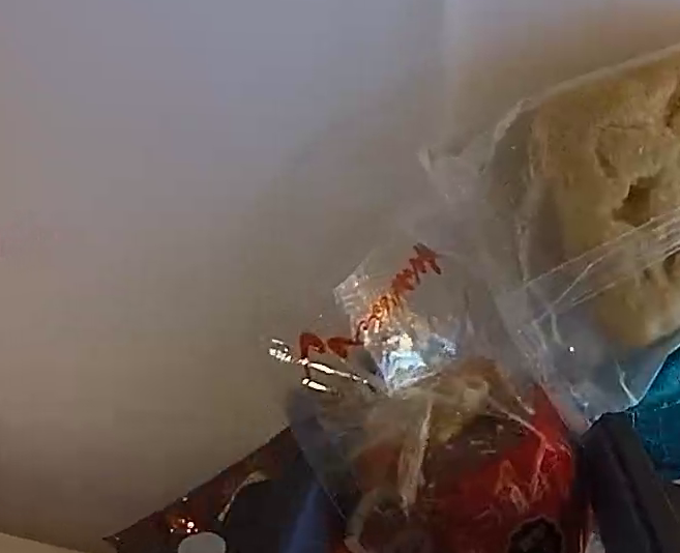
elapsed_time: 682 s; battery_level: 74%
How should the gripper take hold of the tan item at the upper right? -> It should grip gently, so that neither the contents nor the thin covering is damaged.
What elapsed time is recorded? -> 682 s
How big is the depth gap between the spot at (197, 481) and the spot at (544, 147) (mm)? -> 31 millimetres
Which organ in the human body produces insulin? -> The pancreas
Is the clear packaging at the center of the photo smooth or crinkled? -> The clear packaging is crinkled.
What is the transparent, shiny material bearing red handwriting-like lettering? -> Clear plastic packaging
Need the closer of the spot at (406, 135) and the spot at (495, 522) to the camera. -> the spot at (495, 522)
